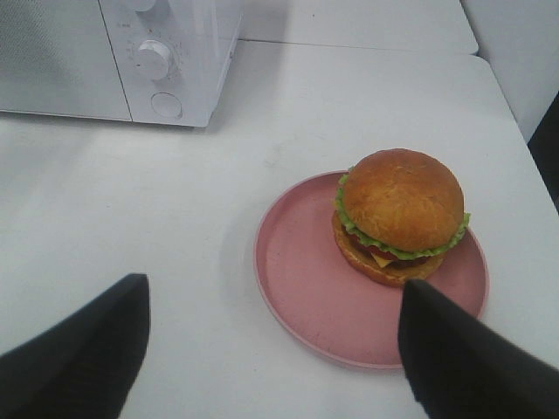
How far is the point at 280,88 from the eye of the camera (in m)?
0.610

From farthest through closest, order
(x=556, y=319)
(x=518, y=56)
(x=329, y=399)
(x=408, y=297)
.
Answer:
(x=518, y=56)
(x=556, y=319)
(x=329, y=399)
(x=408, y=297)

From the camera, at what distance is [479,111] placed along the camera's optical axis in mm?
578

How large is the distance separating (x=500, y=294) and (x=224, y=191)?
287mm

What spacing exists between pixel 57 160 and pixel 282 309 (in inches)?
12.67

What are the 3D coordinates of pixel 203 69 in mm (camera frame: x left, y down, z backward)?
(84, -135, -478)

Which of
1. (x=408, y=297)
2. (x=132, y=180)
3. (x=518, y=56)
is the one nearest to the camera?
(x=408, y=297)

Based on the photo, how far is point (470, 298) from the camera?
0.371 meters

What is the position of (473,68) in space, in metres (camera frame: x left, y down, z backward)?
(-0.285, -0.184, -0.647)

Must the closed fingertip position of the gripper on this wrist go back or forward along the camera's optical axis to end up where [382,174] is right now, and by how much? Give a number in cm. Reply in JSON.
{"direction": "forward", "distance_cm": 22.3}

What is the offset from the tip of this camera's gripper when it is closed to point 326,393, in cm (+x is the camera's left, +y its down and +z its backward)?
(-3.5, 12.0, -21.3)

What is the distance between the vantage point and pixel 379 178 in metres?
0.342

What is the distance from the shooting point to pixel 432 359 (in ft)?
0.335

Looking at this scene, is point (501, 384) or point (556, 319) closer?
point (501, 384)

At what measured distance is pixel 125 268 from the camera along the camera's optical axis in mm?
408

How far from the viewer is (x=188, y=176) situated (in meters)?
0.491

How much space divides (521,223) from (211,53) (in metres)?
0.384

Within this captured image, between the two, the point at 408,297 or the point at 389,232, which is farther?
the point at 389,232

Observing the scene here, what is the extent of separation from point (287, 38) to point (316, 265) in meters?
0.434

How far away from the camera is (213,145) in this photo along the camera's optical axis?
1.733ft

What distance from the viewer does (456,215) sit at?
33.9 cm

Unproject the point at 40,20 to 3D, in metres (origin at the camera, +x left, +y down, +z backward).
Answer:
(0.244, -0.176, -0.449)

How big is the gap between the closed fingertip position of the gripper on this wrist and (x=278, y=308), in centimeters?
26.0

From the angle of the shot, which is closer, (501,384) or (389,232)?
(501,384)

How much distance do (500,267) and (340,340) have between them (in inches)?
6.91

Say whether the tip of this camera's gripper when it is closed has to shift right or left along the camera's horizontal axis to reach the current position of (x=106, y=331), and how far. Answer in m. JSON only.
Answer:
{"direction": "left", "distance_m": 0.035}

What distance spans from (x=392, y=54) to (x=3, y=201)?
0.555 meters
